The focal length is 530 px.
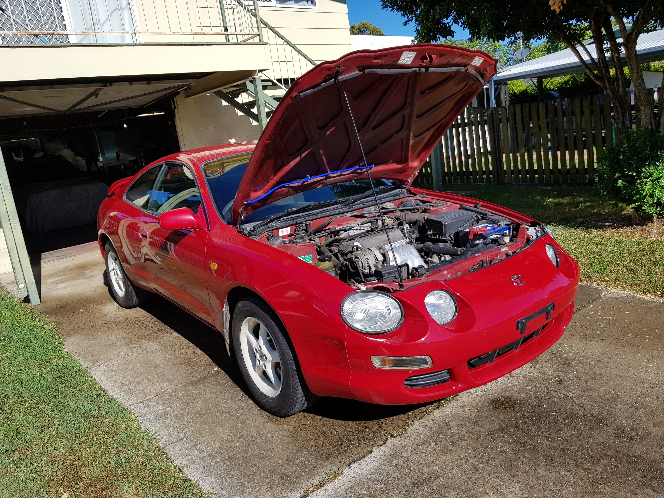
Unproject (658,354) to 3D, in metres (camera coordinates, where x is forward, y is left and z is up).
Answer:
(3.54, -2.18, -0.70)

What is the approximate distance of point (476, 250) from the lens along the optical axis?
339 centimetres

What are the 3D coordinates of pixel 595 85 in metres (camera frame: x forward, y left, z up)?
(18.12, -8.99, 5.59)

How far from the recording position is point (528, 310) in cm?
287

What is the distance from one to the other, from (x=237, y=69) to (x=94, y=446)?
20.5 feet

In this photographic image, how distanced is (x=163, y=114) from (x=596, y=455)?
1052 centimetres

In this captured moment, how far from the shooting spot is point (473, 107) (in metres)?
12.1

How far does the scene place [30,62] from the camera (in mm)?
6438

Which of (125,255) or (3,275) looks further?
(3,275)

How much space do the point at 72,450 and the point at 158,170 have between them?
2.49 meters

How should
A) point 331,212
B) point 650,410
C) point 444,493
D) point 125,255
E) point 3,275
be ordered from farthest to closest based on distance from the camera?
1. point 3,275
2. point 125,255
3. point 331,212
4. point 650,410
5. point 444,493

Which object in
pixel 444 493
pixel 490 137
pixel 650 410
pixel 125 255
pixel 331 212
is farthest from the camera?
pixel 490 137

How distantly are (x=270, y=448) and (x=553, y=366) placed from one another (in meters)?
1.95

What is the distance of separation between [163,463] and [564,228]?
552 centimetres

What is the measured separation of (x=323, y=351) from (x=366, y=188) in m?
1.93

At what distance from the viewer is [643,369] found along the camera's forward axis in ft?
11.1

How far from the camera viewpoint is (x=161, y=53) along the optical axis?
24.1 feet

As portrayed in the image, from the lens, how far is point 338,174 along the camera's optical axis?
397 centimetres

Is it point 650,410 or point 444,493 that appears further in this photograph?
point 650,410

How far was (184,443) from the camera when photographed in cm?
308

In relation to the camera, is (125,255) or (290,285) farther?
(125,255)

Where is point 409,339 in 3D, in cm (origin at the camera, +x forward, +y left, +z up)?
(257, -37, -44)

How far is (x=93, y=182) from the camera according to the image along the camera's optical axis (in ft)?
38.7
